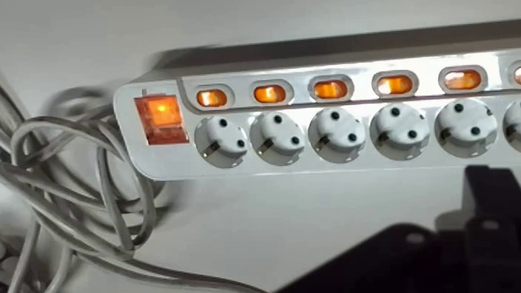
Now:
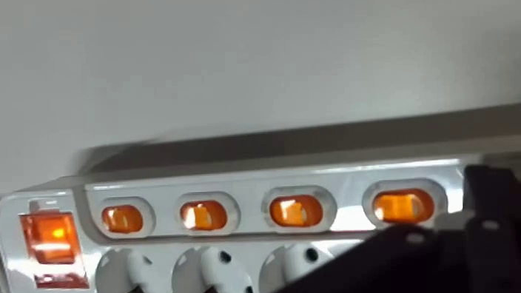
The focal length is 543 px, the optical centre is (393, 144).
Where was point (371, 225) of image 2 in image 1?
[376, 96]
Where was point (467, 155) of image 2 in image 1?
[432, 53]
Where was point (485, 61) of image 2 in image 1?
out of view
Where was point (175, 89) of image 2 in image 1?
[232, 10]
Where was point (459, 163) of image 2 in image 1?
[428, 57]
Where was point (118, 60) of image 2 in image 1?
out of view
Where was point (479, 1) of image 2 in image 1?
out of view
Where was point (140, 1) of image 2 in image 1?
out of view
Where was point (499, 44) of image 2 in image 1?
out of view
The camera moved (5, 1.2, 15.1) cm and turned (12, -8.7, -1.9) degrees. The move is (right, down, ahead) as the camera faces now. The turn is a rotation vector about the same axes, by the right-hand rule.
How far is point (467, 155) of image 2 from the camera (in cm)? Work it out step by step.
Same point in image 1: (432, 53)
Lens distortion: small
Corrected for the turn = (432, 53) rotated by (-12, 8.7, 1.9) degrees = (517, 170)
Disparity in x = 517 - 467 = 50 px
Pixels from centre = 517 - 393 = 124 px
Depth = (focal length × move right - pixels from centre × move ahead) / disparity = (543 × 5 - 124 × 15.1) / 50 = (2715 - 1872.4) / 50 = 842.6 / 50 = 16.9 cm
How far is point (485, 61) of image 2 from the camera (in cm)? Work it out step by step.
Same point in image 1: out of view, so can't triangulate
Estimated depth ≈ 20.6 cm
